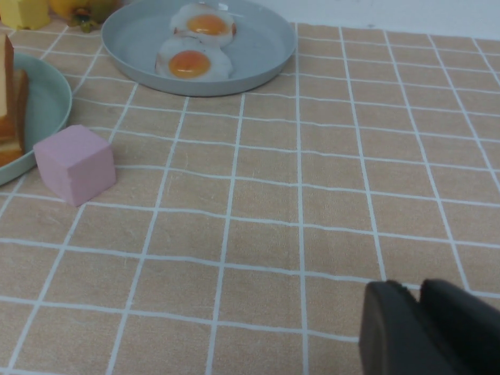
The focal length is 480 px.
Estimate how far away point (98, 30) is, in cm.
49.9
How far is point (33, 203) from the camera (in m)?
0.317
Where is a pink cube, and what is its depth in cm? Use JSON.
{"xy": [75, 162], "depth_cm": 29.7}
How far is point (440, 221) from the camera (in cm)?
32.2
